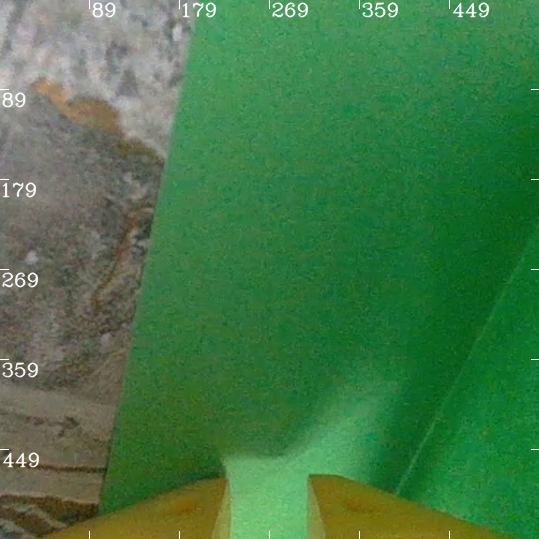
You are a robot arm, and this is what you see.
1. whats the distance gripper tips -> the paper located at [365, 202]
0.05m
